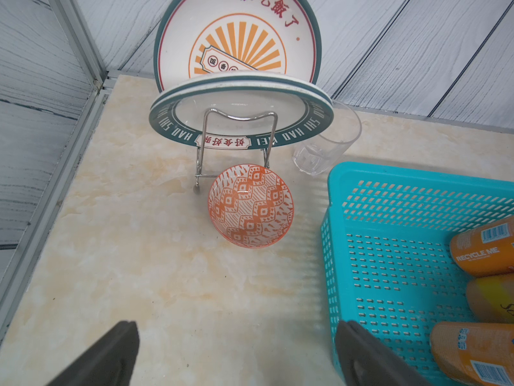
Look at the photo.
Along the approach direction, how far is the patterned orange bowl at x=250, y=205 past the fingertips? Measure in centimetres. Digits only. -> 23.4
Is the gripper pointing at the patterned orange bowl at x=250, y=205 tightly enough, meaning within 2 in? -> no
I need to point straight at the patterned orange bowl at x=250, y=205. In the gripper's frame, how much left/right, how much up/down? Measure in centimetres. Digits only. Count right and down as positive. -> [3.0, 6.4]
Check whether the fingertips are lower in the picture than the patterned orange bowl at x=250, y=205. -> yes
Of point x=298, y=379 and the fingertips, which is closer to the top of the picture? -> the fingertips
